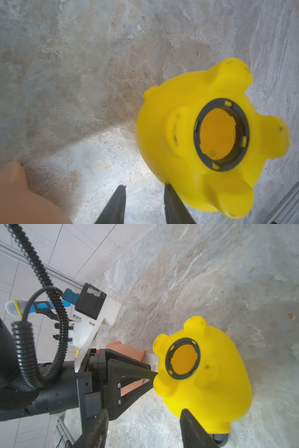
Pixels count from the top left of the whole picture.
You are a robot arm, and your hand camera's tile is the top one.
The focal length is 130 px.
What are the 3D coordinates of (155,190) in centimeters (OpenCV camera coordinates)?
(0.8, 10.1, 16.8)

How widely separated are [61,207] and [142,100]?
137mm

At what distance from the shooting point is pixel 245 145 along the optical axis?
10.1 cm

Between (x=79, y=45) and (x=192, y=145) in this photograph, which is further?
(x=79, y=45)

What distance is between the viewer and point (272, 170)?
0.307 m

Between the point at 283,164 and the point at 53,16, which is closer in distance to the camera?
the point at 53,16

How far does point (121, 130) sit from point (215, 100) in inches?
3.92

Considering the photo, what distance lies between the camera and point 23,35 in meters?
0.106

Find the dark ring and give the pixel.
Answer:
(222, 166)

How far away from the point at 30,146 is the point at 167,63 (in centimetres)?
16.9

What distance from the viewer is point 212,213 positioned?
0.225 metres

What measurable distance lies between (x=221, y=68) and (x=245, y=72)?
0.89 inches

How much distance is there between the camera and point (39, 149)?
0.113 metres

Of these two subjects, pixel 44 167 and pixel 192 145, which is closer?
pixel 192 145

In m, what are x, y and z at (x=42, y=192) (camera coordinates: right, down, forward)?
(-0.105, 0.074, 0.115)

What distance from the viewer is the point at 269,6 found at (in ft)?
0.829

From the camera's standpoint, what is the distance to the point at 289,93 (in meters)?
0.316

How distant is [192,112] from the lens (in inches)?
3.58
